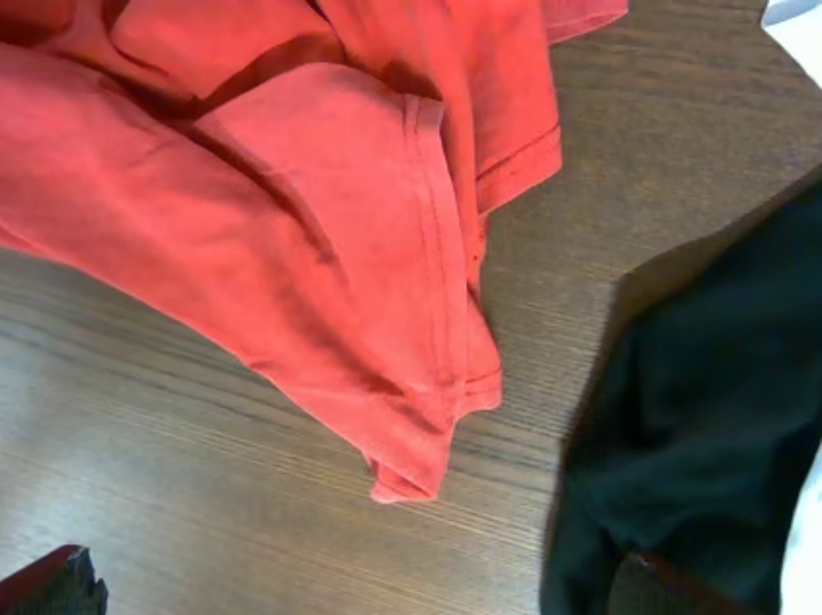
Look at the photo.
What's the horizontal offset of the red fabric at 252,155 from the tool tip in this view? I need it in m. With respect to the gripper tips, the lateral displacement of the red fabric at 252,155 is 0.043 meters left.
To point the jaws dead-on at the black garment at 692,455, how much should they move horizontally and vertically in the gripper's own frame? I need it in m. To line the gripper up with the black garment at 692,455 in its own frame, it should move 0.130 meters right and 0.067 meters down.
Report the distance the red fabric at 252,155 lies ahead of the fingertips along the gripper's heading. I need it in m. Depth-wise, along the approach, the red fabric at 252,155 lies in front of the fingers by 0.197 meters.
